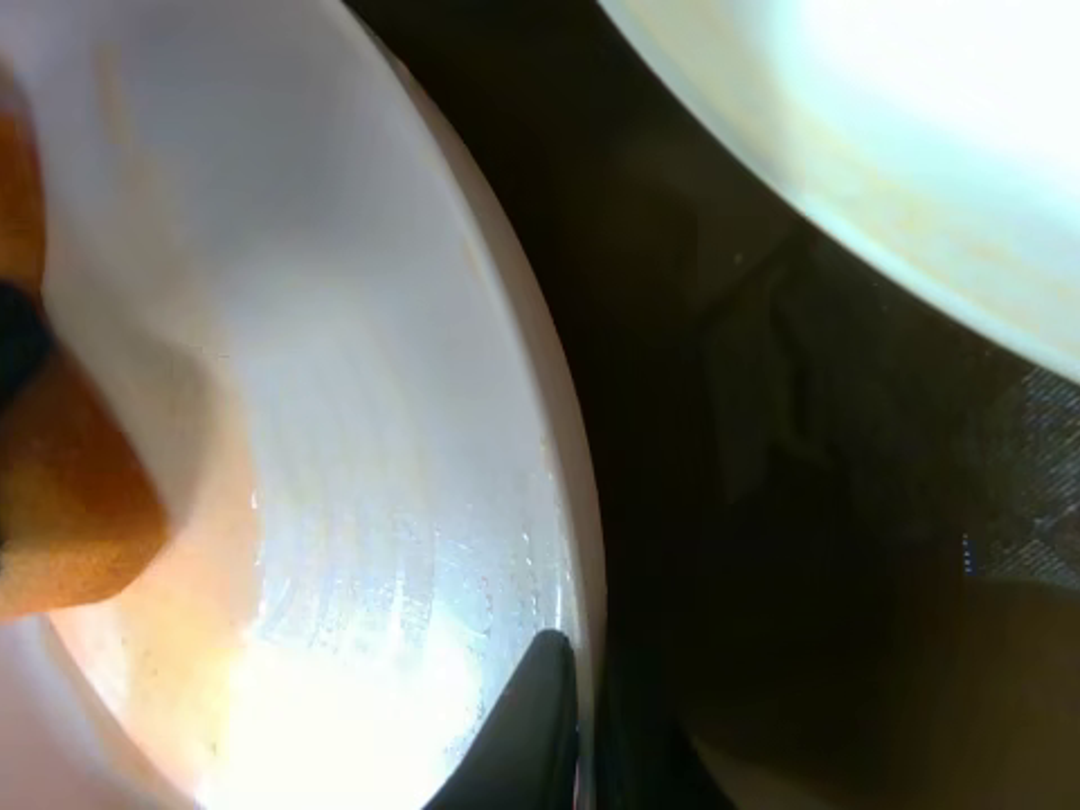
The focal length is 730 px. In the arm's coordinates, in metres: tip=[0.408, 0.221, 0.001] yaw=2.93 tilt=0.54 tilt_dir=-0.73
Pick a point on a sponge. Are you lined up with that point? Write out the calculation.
Sponge: at (16, 514)
Spot straight below the gripper: (607, 644)
Error right in the image ≈ -0.100 m
Error up in the image ≈ 0.010 m
Image right, in the arm's axes = (cos(yaw), sin(yaw)) = (cos(2.93), sin(2.93)) = (-0.978, 0.210)
Image up, in the arm's axes = (-sin(yaw), cos(yaw)) = (-0.210, -0.978)
Move = error right × image right + error up × image up = -0.100 × (-0.978, 0.210) + 0.010 × (-0.210, -0.978) = (0.096, -0.031) m
Goal = tip + move = (0.408, 0.221) + (0.096, -0.031) = (0.504, 0.190) m
Length of the move = √(0.096² + (-0.031)²) = 0.101 m
Lined up (within 0.02 m)? 0.101 ≥ 0.02, so no
